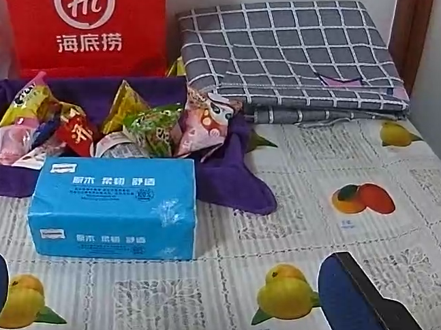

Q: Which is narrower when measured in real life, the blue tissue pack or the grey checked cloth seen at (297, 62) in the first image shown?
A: the blue tissue pack
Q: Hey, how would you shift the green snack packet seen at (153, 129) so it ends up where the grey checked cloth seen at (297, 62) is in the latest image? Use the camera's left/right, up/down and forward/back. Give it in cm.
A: 21.7 cm right, then 10.8 cm up, then 15.3 cm forward
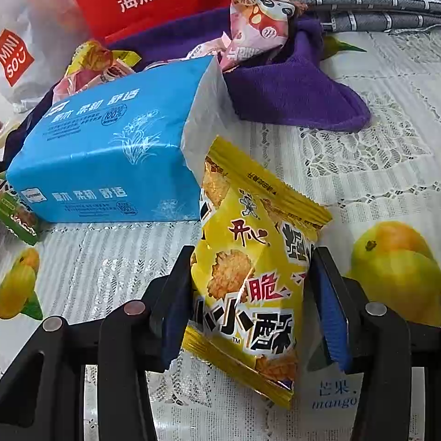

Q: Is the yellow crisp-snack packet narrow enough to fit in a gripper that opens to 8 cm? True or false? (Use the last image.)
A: true
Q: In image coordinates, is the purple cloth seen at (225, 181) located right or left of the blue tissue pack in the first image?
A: right
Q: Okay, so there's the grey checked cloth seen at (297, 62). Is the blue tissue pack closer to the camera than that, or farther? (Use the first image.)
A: closer
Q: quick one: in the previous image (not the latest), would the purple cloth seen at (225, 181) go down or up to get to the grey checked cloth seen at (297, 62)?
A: up
